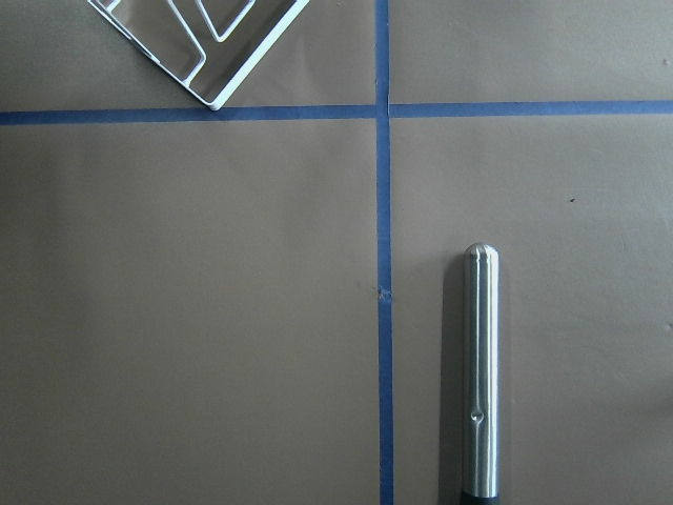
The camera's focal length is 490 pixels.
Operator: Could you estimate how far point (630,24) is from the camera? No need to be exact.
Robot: Roughly 35cm
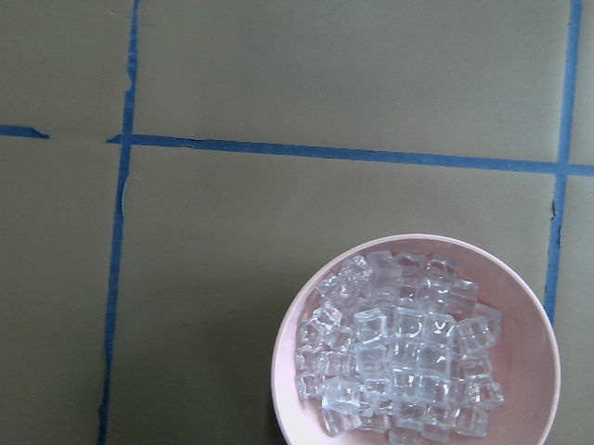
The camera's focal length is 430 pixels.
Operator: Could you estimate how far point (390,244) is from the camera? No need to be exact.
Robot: Roughly 32cm
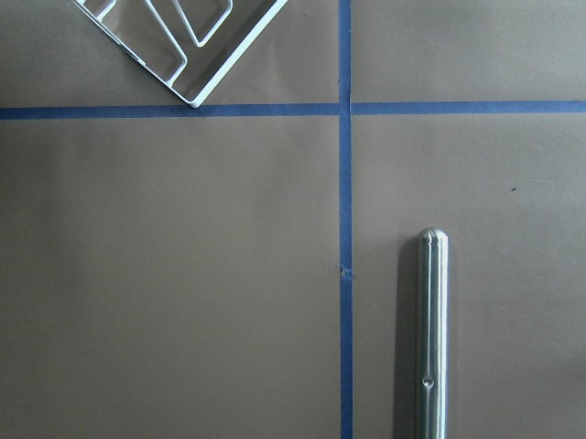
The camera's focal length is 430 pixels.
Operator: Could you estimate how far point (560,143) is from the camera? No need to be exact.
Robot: Roughly 34cm
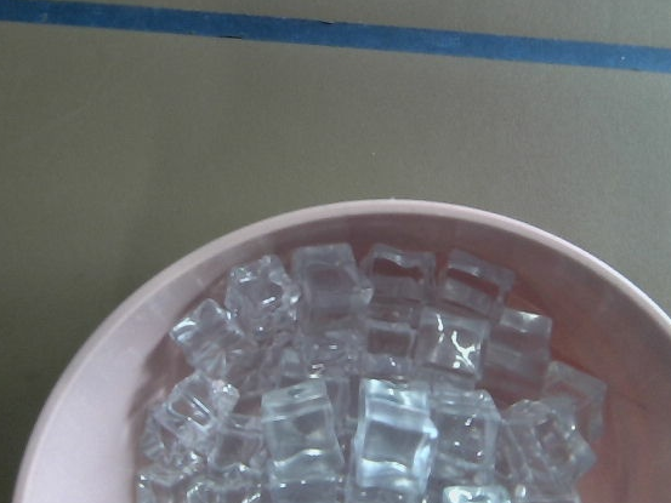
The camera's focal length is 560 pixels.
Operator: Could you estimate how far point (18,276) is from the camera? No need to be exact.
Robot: Roughly 24cm
